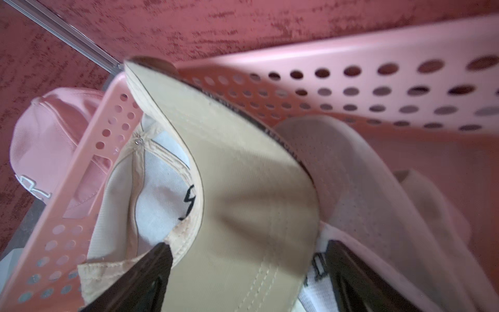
Q1. What is the distance that the fingertips are from the pink cap at <51, 126>? Answer in a sentence.
A1. The pink cap at <51, 126> sits 30.5 cm from the gripper's fingertips.

Q2. What is the distance that the fingertips are from the pink basket at <409, 83>? Answer in a sentence.
A2. The pink basket at <409, 83> sits 11.5 cm from the gripper's fingertips.

